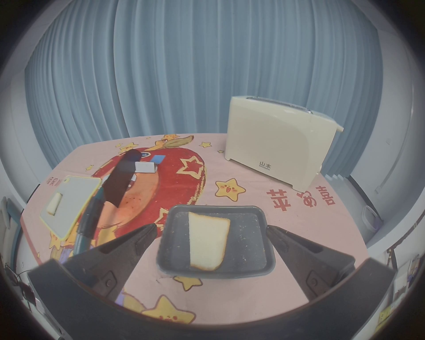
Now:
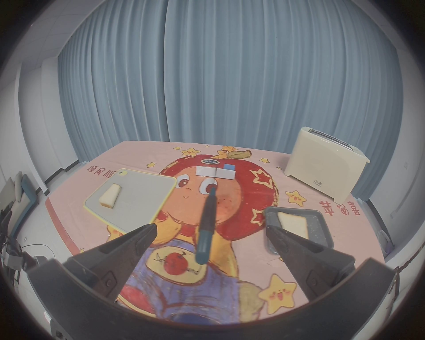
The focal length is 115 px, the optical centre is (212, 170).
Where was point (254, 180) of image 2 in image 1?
[179, 171]
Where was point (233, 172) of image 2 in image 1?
[153, 164]
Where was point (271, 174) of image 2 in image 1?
[206, 160]
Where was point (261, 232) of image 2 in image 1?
[158, 240]
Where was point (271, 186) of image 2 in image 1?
[198, 176]
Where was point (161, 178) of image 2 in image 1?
[90, 180]
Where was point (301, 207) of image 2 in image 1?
[231, 202]
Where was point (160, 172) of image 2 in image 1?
[92, 175]
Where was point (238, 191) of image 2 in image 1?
[154, 186]
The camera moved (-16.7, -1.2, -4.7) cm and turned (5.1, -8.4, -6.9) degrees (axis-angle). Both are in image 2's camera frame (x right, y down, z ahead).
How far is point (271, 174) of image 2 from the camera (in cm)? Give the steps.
In image 1: (206, 160)
Lens distortion: too large to triangulate
Depth ~ 36.1 cm
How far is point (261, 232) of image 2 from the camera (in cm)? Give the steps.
In image 1: (158, 240)
Lens distortion: too large to triangulate
Depth ~ 19.9 cm
